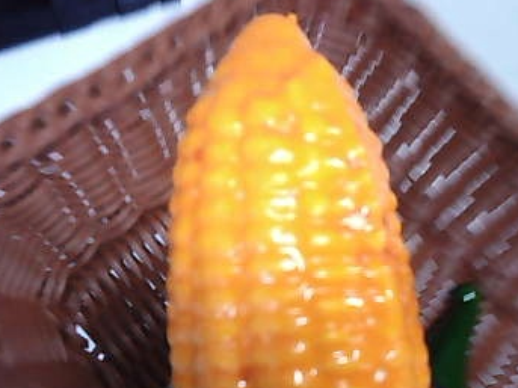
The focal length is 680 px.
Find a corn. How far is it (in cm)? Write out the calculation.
Position in the image: (299, 360)
Opposite edges: (169, 326), (416, 318)
Apparent size = √((416 - 169)² + (326 - 318)²) = 247 px
Real size ≈ 4.2 cm
Depth = focal length × real size / apparent size = 680 × 4.2 / 247 = 11.6 cm
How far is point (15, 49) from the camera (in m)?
0.488
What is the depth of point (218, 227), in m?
0.112
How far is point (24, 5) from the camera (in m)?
0.489
